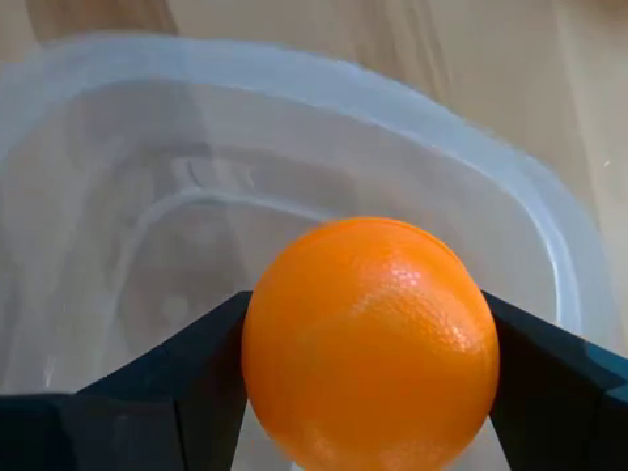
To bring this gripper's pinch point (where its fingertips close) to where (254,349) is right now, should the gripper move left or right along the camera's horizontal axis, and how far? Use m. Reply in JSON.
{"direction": "left", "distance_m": 0.024}

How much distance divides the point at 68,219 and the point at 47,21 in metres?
0.06

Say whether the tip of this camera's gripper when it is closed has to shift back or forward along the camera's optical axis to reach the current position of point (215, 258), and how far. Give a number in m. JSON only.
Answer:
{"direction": "forward", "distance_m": 0.036}

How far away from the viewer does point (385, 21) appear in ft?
0.49

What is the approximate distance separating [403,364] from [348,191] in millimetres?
88

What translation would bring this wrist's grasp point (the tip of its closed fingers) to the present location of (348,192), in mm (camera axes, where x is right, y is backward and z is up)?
(-1, -41, 34)

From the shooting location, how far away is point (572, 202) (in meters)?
0.16

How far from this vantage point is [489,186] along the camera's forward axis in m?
0.15

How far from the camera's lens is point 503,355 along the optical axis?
0.08m

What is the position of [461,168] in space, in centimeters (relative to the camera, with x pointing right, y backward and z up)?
(5.4, -15.4, 2.5)

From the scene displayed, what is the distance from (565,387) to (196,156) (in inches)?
4.83

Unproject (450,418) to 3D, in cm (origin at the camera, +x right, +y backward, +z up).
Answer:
(2.3, -7.1, -3.1)

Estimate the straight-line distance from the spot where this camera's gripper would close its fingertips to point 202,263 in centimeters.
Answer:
6.3

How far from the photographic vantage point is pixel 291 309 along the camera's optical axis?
7.5 centimetres

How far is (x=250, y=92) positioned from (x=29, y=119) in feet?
0.23

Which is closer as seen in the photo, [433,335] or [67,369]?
[433,335]

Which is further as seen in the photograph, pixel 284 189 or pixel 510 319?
pixel 284 189

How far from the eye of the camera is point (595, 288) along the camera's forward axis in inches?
6.33

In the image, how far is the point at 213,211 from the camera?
14.5cm

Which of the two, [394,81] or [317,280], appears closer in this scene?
[317,280]

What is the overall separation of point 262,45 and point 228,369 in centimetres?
11.0

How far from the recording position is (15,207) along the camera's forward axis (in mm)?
138

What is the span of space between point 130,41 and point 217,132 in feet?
0.13

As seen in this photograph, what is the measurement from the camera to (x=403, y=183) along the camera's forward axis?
0.498 feet

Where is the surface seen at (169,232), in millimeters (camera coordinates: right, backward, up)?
(-48, -144, 1)
